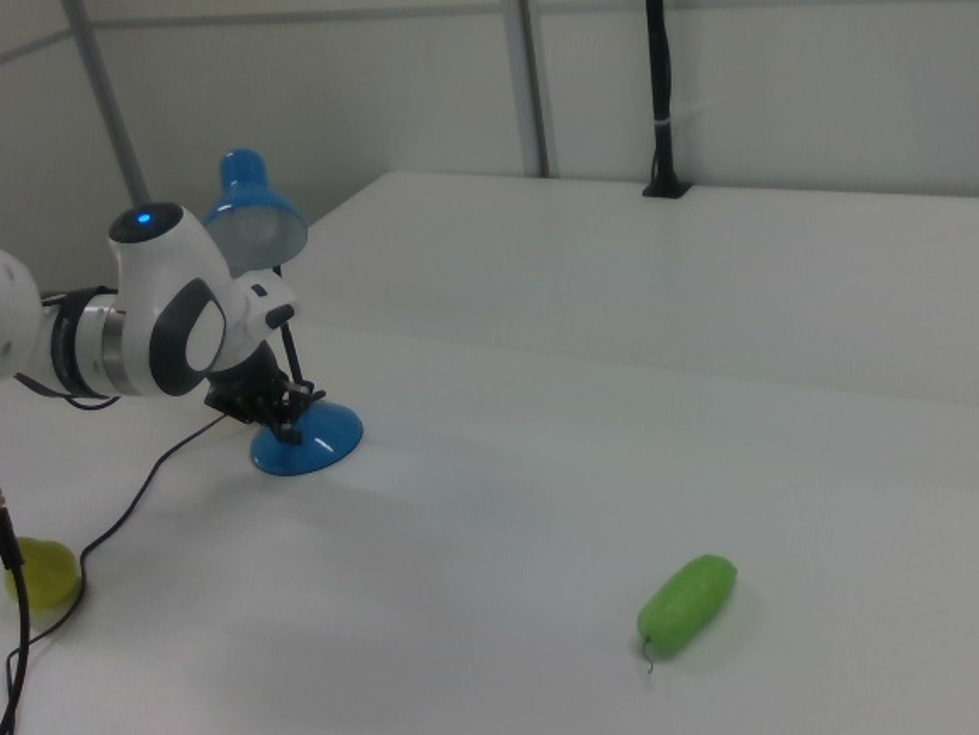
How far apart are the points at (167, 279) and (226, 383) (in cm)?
18.1
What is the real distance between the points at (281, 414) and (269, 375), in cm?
8.8
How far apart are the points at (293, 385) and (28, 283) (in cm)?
42.7
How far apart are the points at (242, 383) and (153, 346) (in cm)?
18.7
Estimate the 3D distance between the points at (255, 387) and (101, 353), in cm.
20.8
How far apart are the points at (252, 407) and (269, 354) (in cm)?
8.1
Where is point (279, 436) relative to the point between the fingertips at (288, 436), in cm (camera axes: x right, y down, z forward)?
-0.6, -0.1, -1.8
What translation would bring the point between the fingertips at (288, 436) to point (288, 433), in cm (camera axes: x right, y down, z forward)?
0.5, -0.5, -1.9
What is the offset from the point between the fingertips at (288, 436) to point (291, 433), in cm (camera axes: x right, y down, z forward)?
0.9, -0.5, -2.0
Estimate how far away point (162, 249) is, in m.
0.94
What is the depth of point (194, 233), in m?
0.97
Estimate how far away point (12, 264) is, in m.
0.74
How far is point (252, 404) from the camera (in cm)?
117.0
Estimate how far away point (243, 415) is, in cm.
119.4
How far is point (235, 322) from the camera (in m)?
1.04
